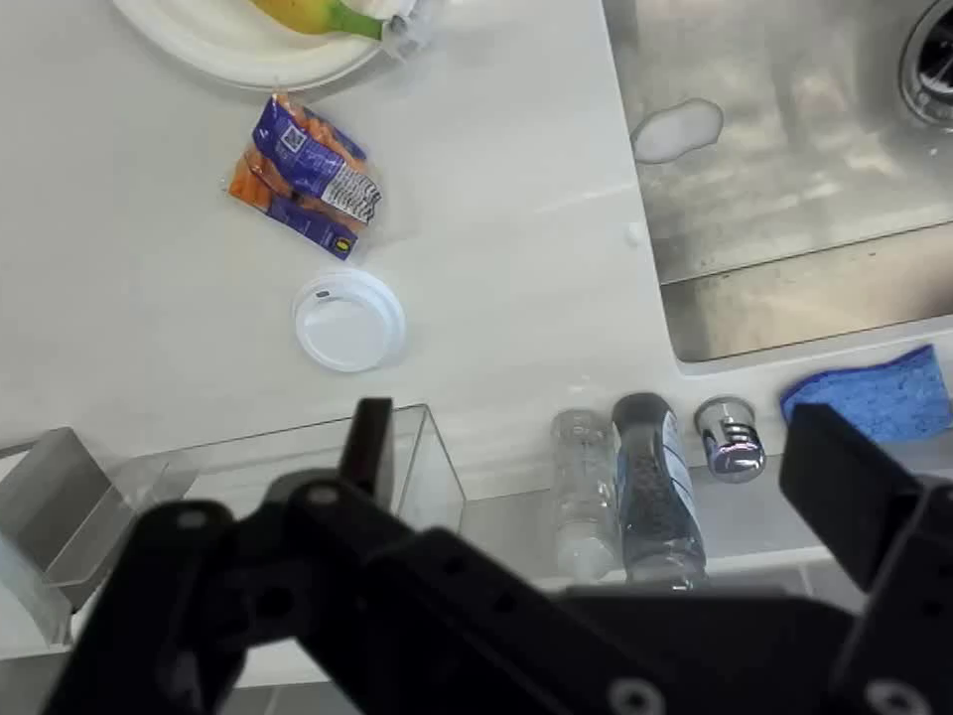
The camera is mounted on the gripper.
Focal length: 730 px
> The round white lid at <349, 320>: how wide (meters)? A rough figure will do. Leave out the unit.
0.09
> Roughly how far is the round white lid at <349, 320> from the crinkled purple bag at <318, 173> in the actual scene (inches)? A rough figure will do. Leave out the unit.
5
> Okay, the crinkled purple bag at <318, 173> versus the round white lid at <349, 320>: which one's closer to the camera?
crinkled purple bag
